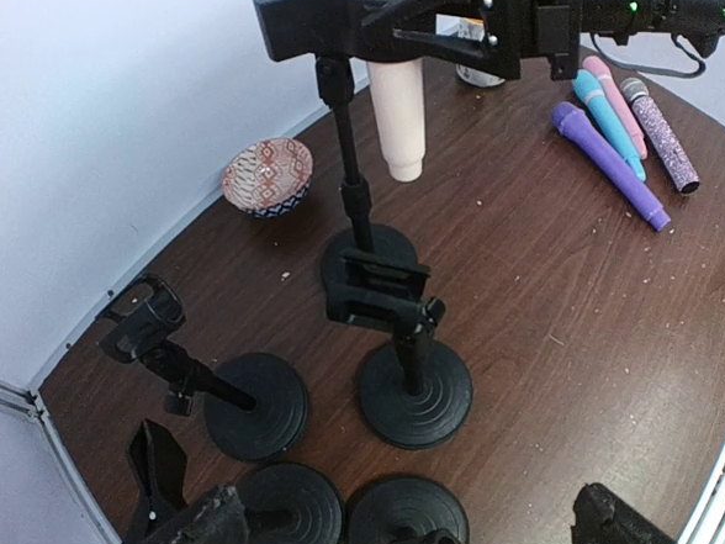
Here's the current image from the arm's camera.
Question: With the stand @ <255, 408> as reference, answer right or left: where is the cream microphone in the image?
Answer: right

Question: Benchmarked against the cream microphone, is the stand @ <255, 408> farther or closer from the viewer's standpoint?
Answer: farther

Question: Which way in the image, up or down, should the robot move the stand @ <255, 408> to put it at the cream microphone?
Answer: up

